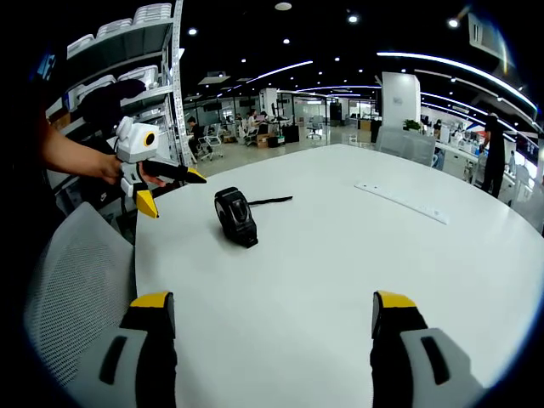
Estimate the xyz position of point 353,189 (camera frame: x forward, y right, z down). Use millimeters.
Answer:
(471, 221, -57)

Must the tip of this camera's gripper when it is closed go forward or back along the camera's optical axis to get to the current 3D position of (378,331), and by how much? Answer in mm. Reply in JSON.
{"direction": "back", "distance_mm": 60}

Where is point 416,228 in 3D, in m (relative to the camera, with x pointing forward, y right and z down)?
(0.296, 0.304, 0.040)

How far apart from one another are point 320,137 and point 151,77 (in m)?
4.788

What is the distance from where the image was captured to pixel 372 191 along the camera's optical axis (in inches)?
17.80

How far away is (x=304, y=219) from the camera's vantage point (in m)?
0.362

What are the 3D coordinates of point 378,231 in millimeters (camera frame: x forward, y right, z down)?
(306, 201, 43)

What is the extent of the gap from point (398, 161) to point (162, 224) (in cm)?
98.7

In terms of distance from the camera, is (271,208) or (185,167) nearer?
(185,167)

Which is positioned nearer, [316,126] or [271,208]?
[271,208]

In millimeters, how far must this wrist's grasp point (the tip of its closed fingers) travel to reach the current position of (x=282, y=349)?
92

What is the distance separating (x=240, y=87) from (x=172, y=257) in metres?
6.733

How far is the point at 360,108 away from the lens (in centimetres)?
494.4

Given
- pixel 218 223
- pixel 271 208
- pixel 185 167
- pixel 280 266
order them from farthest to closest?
pixel 271 208 → pixel 218 223 → pixel 185 167 → pixel 280 266

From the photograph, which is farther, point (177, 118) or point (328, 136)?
point (328, 136)

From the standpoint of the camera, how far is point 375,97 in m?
4.602

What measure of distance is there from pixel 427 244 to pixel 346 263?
185mm

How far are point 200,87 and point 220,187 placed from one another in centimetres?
626.6

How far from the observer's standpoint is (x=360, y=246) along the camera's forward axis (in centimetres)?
27.9

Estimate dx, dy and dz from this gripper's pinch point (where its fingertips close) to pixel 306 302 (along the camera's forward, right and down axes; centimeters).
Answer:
(7.8, 3.6, 5.5)

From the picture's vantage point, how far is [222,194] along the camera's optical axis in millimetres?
298

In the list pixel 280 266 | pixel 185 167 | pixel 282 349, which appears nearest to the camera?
pixel 282 349

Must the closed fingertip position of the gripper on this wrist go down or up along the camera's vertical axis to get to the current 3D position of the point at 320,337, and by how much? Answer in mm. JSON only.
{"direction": "down", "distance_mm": 80}

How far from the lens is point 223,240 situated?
32.4 centimetres

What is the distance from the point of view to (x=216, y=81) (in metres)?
4.387

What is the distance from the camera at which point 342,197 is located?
433mm

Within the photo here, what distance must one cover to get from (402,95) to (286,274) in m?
5.513
